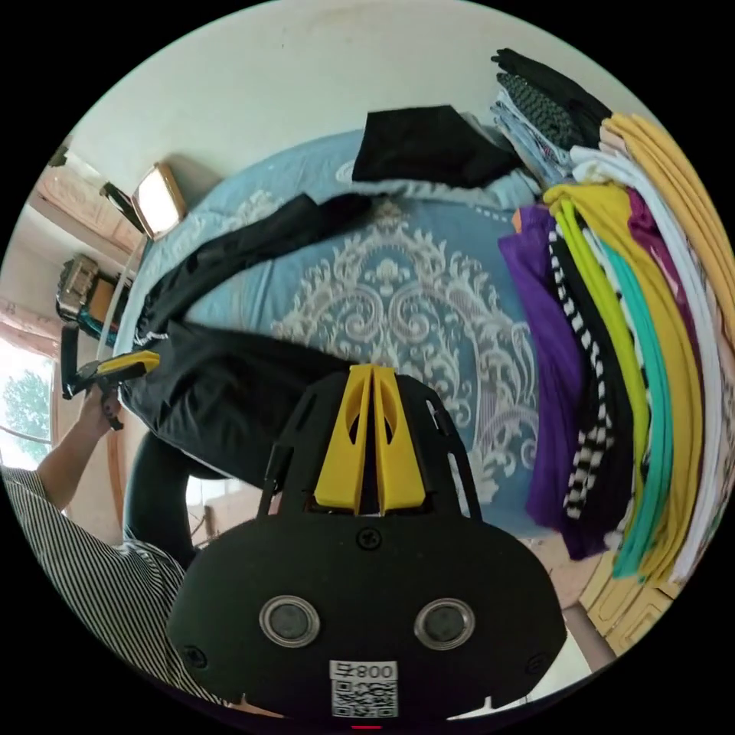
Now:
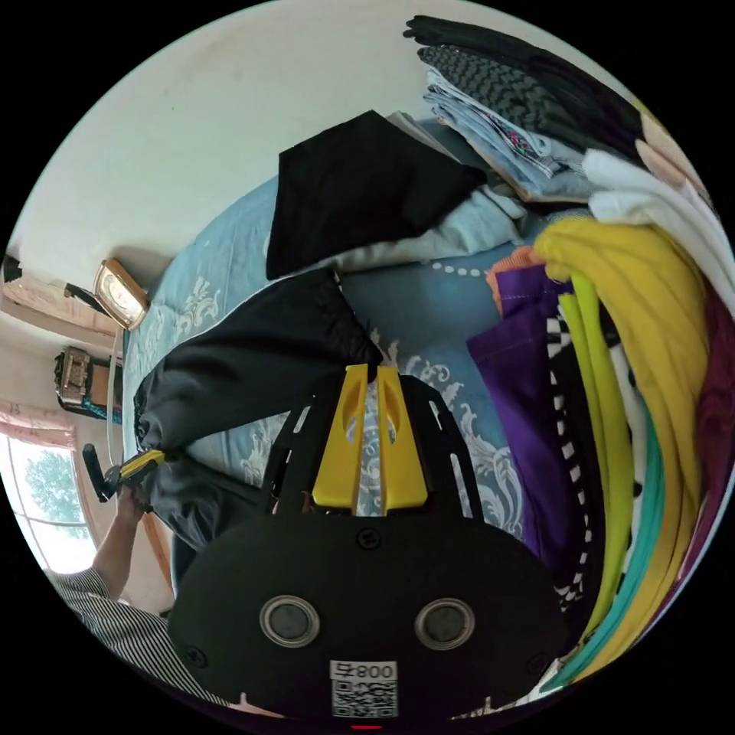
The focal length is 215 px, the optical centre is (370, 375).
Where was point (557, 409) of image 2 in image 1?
[558, 280]
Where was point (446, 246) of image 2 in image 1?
[487, 199]
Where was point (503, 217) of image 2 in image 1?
[528, 190]
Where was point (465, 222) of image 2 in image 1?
[502, 188]
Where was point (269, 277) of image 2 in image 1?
[349, 183]
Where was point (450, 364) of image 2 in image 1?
[482, 262]
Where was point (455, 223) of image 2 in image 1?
[495, 189]
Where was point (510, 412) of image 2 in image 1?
[526, 278]
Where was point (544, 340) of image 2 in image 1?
[547, 243]
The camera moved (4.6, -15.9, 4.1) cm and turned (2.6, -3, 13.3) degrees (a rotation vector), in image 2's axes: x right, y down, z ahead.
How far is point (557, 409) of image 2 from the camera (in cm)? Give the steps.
Match in image 1: (558, 280)
Lens distortion: too large to triangulate
Depth by eye ≈ 11.7 cm
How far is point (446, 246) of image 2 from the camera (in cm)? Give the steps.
Match in image 1: (487, 199)
Lens distortion: too large to triangulate
Depth by eye ≈ 20.6 cm
